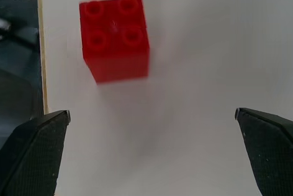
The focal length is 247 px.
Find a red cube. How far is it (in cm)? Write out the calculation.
Pixel: (114, 38)
Opposite edges: (82, 43), (147, 35)
Size in the image = sqrt((147 - 82)^2 + (43 - 35)^2) = 65 px
True size: about 3.0 cm
Distance from the camera = focal length * true size / size in the image = 247 * 3.0 / 65 = 11.4 cm
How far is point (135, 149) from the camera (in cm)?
13.7
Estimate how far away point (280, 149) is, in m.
0.074
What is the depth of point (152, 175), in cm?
13.3
